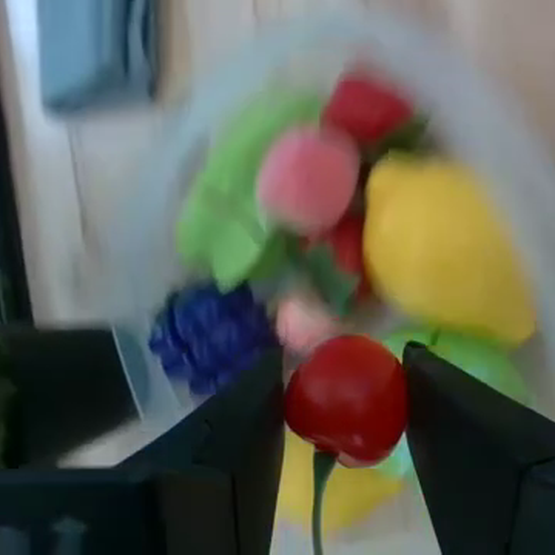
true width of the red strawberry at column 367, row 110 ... 2.5 cm
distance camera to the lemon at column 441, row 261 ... 13.4 cm
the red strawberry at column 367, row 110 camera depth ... 15.6 cm
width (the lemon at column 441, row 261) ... 4.1 cm
